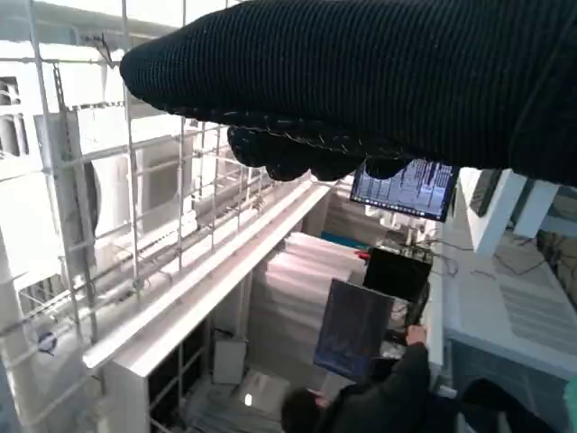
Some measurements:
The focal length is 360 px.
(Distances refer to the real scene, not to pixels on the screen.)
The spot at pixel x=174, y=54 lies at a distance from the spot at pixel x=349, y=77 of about 4 centimeters.
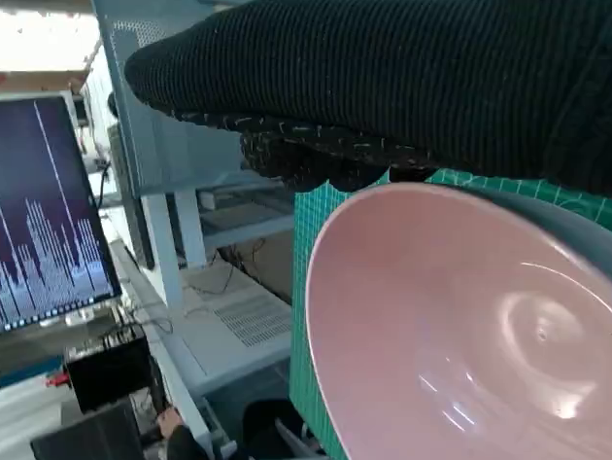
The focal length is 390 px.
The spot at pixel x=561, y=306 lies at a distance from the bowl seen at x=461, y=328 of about 4 centimeters.
